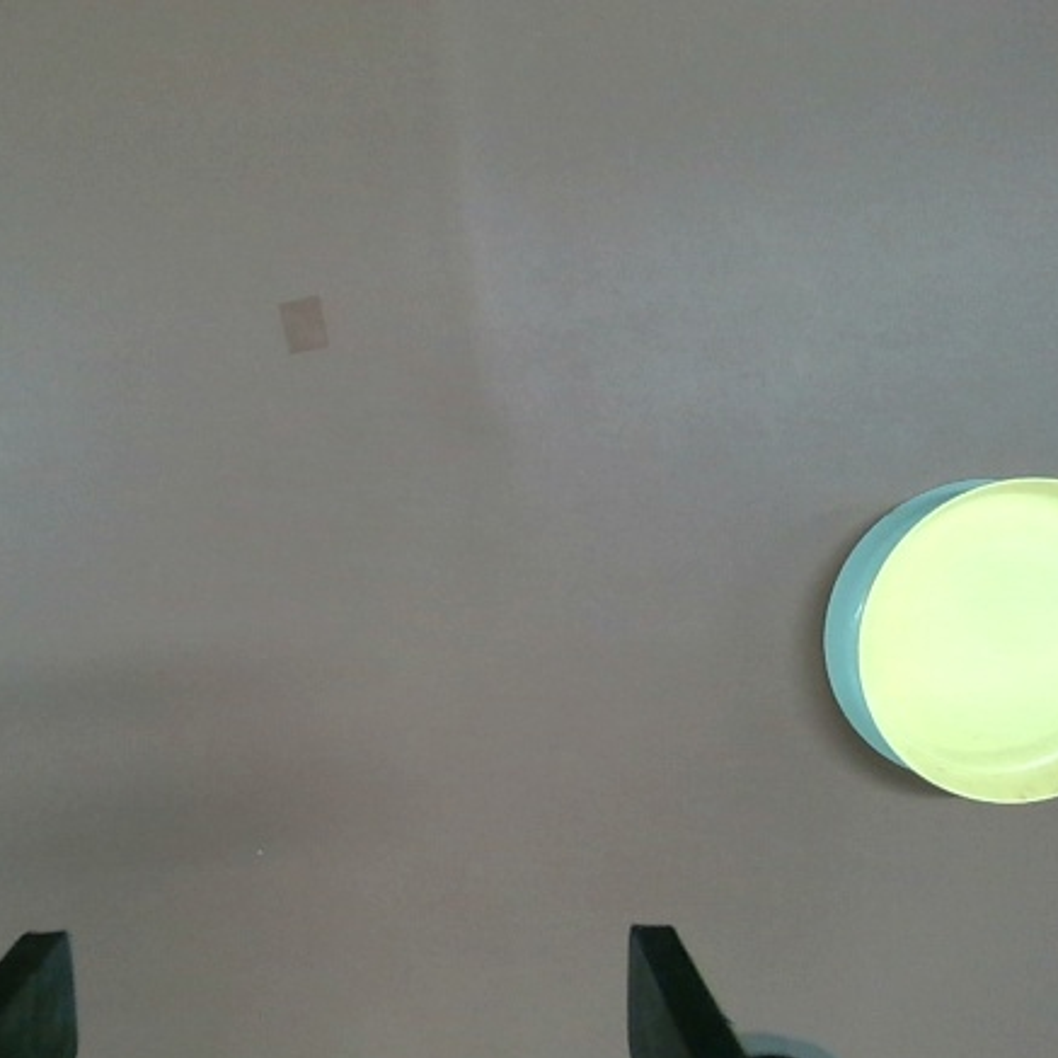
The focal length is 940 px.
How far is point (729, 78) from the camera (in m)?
0.52
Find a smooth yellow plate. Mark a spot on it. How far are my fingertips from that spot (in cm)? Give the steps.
Where the fingertips would meet: pixel (355, 946), depth ~ 16.4 cm
Smooth yellow plate: pixel (1022, 616), depth ~ 54.4 cm
Forward = object depth - fingertip depth = 54.4 - 16.4 = 38.0 cm
Right of the fingertips ~ 36.6 cm
Down from the fingertips ~ -4.8 cm
Distance = sqrt(forward**2 + right**2 + down**2) = sqrt(38.0**2 + 36.6**2 + (-4.8)**2) = 53.0 cm
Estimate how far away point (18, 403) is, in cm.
54.8
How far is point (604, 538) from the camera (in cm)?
55.3
